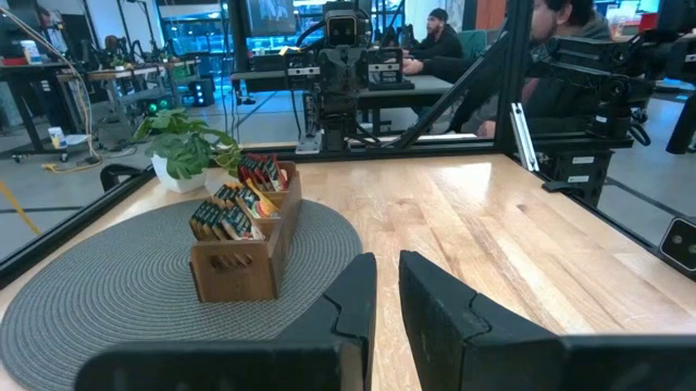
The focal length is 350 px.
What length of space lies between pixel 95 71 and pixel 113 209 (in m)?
3.442

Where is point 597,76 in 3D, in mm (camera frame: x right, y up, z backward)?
(486, 243, -687)

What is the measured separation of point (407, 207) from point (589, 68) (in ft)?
1.670

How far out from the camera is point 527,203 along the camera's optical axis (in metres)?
0.531

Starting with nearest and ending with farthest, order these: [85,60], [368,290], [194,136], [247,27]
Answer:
[368,290]
[194,136]
[247,27]
[85,60]

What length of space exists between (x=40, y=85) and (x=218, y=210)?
4.464 meters

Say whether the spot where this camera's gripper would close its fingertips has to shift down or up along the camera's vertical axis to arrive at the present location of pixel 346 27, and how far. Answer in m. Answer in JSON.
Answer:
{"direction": "up", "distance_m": 0.285}

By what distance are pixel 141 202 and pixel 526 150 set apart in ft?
2.313

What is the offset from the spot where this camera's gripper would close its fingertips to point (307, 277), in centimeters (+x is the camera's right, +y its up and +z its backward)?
(-5.9, -6.8, -28.2)

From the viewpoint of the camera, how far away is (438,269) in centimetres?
9.1

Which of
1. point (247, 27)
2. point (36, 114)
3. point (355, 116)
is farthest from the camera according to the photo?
point (36, 114)

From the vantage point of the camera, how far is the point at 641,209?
6.774ft

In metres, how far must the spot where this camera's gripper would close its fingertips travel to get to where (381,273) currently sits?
0.291

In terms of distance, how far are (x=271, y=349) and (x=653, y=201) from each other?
265.8cm

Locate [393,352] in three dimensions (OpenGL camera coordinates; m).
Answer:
(0.035, -0.128, -0.293)

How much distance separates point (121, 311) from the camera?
35.1 cm

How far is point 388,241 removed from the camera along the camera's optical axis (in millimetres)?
451

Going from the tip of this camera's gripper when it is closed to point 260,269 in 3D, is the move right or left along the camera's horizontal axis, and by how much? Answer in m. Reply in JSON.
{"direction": "left", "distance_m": 0.099}

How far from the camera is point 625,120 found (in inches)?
28.58

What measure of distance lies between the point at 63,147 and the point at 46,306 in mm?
4218

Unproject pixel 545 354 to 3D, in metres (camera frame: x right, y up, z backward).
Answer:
(0.021, -0.017, -0.038)

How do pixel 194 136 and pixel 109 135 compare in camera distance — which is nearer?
pixel 194 136

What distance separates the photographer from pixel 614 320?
0.311 metres

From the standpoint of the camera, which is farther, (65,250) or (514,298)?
(65,250)

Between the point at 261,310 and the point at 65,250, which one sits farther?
the point at 65,250

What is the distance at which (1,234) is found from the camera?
223.6 centimetres

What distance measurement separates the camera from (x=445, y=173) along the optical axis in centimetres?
66.2
